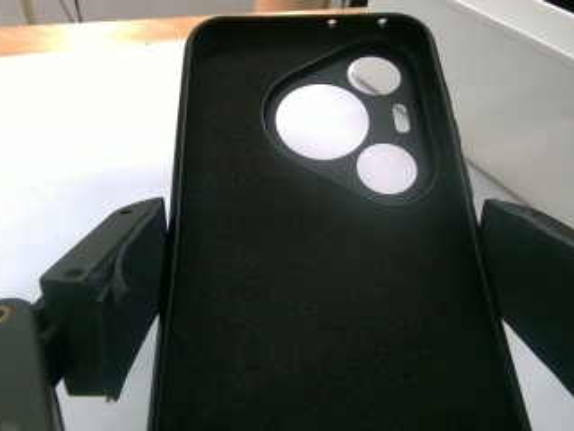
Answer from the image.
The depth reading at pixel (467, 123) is 288 mm.
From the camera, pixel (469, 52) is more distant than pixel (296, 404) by 190 mm.
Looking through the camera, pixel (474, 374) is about 80 mm away.
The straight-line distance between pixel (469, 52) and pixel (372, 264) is 239 mm.
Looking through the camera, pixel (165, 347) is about 82 mm away.
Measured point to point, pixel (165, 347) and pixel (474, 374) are 65 mm apart.
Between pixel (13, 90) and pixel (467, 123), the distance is 323 mm.
